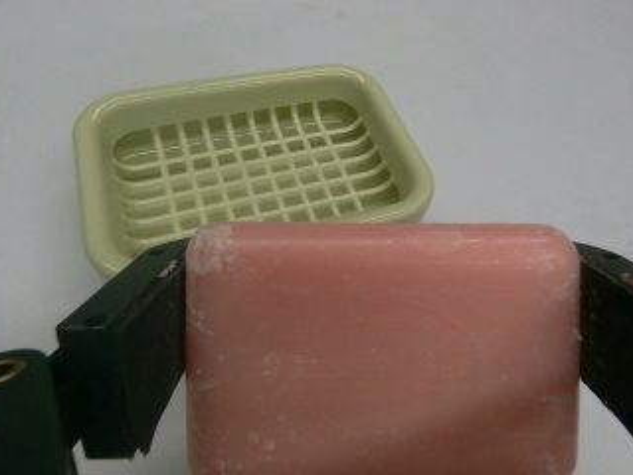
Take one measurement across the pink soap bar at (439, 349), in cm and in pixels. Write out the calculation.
Actual span ~ 7.0 cm
Edge pixels: (188, 349), (576, 349)
Span in pixels = 576 - 188 = 388 px
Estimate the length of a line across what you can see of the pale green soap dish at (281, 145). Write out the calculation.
Actual span ~ 12.1 cm
Edge pixels: (79, 190), (407, 131)
Span in pixels = sqrt((407 - 79)**2 + (190 - 131)**2) = 333 px
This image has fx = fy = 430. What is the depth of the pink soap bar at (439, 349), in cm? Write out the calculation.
Depth = focal length * actual span / span in pixels = 430 * 7.0 / 388 = 7.8 cm
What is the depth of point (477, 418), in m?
0.075
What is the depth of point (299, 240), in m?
0.074
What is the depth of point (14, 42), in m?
0.213
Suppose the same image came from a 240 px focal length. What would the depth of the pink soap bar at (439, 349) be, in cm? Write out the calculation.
Depth = focal length * actual span / span in pixels = 240 * 7.0 / 388 = 4.3 cm
